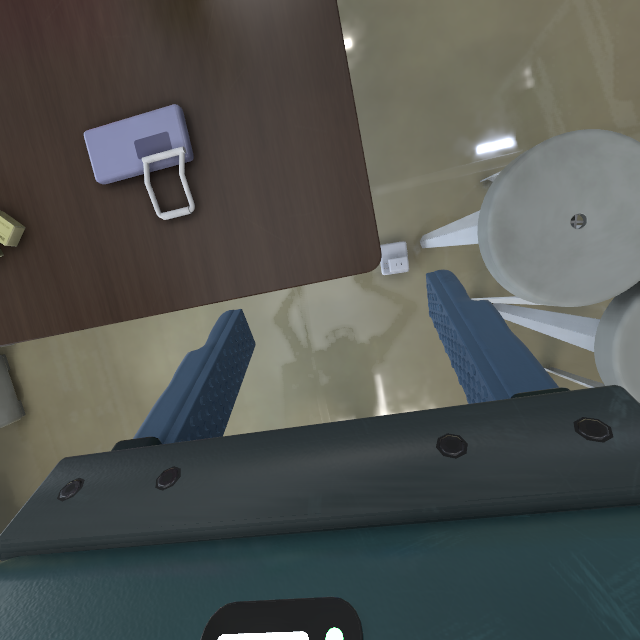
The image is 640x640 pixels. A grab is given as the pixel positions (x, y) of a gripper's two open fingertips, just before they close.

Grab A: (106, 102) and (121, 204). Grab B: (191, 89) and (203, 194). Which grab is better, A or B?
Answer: A

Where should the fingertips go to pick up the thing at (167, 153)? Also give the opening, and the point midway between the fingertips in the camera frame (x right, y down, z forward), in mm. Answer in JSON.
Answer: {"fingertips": [[119, 114], [141, 202]], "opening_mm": 72, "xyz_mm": [-159, -136, 293]}

